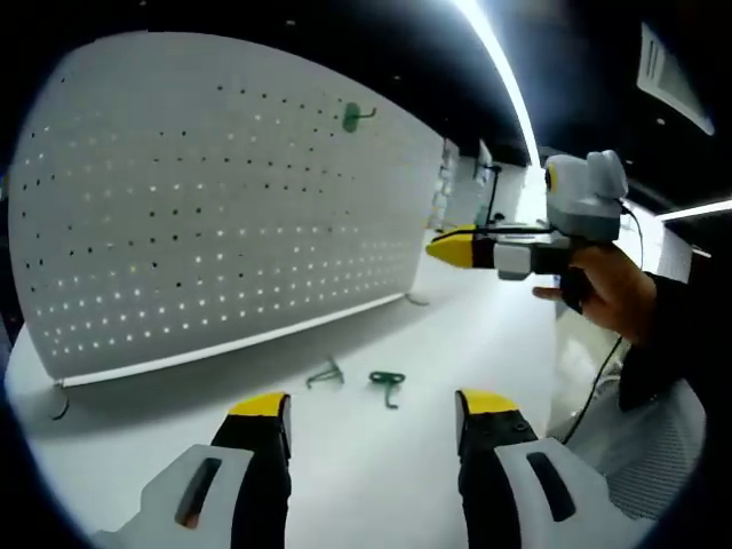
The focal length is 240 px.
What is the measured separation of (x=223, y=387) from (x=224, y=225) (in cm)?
17.7

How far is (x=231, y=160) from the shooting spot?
198mm

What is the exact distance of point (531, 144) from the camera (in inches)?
120.37

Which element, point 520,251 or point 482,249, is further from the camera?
point 482,249

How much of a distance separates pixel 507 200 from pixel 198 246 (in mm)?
5313

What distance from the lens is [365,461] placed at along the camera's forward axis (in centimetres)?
17.6

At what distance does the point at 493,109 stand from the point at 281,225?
428.5 cm

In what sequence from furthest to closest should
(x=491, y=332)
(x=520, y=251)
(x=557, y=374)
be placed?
(x=491, y=332) → (x=557, y=374) → (x=520, y=251)

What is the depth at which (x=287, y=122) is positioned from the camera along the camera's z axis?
0.729ft

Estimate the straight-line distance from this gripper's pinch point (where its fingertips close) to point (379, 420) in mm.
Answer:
143

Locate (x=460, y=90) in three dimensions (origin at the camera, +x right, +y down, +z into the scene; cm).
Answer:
(135.3, -282.3, 263.8)

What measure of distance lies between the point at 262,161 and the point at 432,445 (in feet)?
1.142

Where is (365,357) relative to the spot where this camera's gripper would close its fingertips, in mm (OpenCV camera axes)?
(-4, 58, 203)

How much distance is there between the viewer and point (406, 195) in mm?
432

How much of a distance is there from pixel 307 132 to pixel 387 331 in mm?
324

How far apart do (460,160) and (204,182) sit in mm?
5091

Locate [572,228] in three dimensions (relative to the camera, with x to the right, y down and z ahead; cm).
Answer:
(15.5, -3.9, 13.5)

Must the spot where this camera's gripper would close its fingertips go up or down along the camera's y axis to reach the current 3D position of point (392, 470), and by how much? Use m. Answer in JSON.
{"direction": "down", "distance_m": 0.122}

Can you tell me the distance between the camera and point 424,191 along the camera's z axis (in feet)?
1.544

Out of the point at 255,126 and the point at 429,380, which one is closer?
the point at 255,126

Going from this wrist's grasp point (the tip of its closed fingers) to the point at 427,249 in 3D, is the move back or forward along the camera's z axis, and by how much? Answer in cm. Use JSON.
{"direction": "forward", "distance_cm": 9.4}

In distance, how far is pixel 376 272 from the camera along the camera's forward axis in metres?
0.452

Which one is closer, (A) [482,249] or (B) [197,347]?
(A) [482,249]

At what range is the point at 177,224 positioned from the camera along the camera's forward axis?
18.1 centimetres

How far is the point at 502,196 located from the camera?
4.315 m

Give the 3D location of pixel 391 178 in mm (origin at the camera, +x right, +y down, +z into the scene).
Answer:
(37, -170, 385)

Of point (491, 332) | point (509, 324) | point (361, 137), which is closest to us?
point (361, 137)
